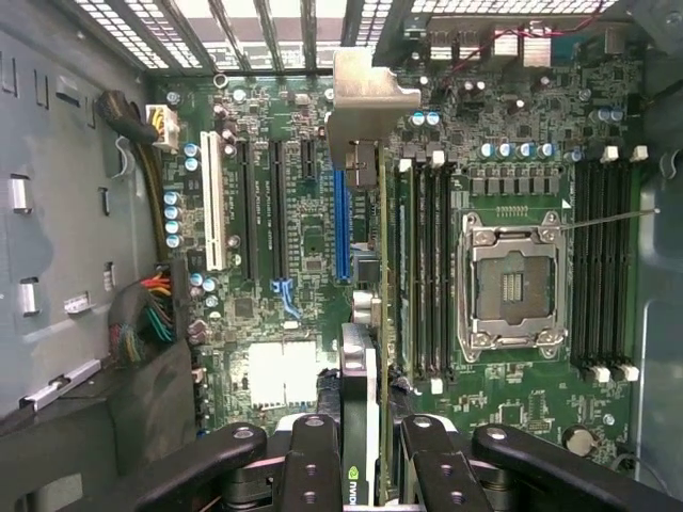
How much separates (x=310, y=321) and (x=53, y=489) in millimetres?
162

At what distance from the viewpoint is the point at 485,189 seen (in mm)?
278

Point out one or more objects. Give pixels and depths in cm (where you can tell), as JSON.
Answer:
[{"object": "gpu", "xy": [363, 353]}, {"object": "open CPU socket", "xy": [512, 282], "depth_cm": 28.5}]

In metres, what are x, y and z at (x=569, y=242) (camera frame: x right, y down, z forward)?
(0.157, -0.013, 0.287)

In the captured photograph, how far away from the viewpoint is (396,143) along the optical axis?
0.904ft

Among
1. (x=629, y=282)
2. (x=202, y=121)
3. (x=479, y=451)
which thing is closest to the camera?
(x=479, y=451)

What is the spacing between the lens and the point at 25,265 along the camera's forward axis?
0.154m

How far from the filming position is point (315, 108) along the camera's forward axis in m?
0.271

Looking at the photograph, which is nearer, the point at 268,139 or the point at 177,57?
the point at 177,57

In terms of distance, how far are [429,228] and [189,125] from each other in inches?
6.65

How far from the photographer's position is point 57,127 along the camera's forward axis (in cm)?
17.7

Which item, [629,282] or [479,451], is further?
[629,282]

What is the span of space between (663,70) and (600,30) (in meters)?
0.050

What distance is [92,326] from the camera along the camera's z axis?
0.647 feet

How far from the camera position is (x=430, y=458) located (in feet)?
0.290

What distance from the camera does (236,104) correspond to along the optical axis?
0.268 meters

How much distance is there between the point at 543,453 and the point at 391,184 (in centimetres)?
20.8

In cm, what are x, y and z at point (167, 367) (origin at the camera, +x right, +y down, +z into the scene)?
(-9.2, 5.6, 22.1)
